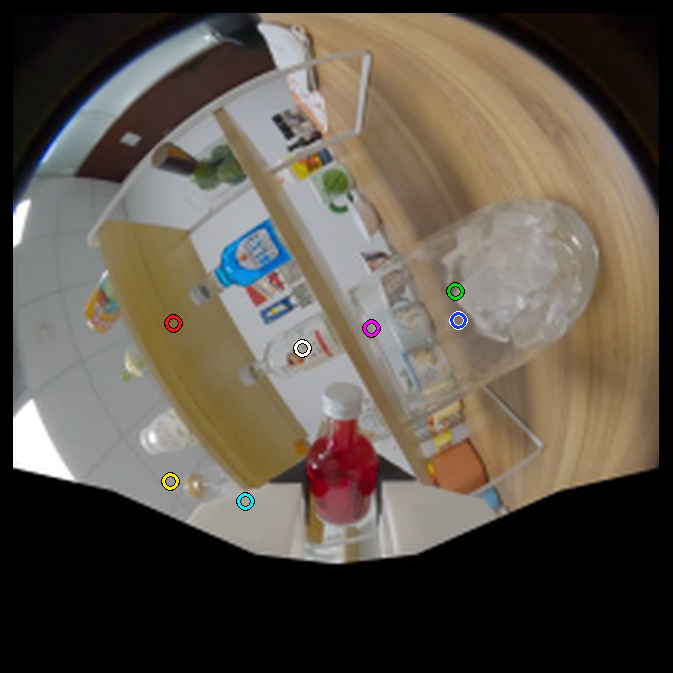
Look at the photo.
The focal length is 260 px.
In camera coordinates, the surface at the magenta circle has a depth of eighty-four millimetres.
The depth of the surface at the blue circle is seventy-seven millimetres.
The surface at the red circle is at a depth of two hundred thirty-four millimetres.
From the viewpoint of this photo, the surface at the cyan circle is seventy-five millimetres away.
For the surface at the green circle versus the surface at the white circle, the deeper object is the surface at the white circle.
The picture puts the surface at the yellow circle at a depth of one thousand two hundred sixty-three millimetres.
